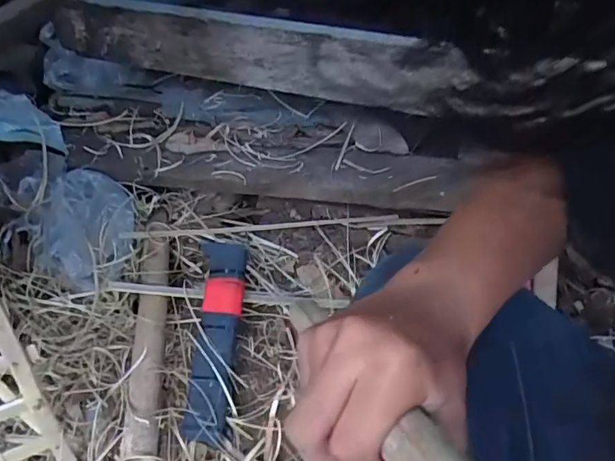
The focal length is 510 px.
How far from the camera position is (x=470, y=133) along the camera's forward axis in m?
1.051

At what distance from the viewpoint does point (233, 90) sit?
3.556 feet

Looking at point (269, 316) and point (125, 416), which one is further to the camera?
point (269, 316)

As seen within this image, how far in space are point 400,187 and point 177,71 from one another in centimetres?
46.5

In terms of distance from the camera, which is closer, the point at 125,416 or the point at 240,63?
the point at 125,416

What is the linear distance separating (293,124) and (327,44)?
259 millimetres

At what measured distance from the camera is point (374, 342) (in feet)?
0.688

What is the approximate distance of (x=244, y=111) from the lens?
1060 mm

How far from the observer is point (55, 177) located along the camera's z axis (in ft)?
3.005

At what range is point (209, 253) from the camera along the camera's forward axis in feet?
2.777

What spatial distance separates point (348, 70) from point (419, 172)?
0.238 meters

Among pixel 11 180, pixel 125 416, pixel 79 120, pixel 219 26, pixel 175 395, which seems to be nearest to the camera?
pixel 125 416

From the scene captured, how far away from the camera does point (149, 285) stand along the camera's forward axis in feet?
2.615

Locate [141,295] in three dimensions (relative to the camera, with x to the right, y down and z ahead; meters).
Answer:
(-0.265, 0.104, 0.814)

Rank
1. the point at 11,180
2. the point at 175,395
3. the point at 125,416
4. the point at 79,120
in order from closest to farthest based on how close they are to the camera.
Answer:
the point at 125,416
the point at 175,395
the point at 11,180
the point at 79,120

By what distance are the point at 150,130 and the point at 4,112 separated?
0.270m

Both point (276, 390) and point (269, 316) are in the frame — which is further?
point (269, 316)

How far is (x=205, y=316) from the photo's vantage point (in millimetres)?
788

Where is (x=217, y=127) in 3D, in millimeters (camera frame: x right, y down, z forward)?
(-182, -210, 1036)

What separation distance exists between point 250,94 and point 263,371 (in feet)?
1.889

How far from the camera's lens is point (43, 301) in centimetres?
81.4

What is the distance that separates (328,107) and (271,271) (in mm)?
360

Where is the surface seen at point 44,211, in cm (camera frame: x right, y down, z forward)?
(-47.0, -3.5, 90.8)
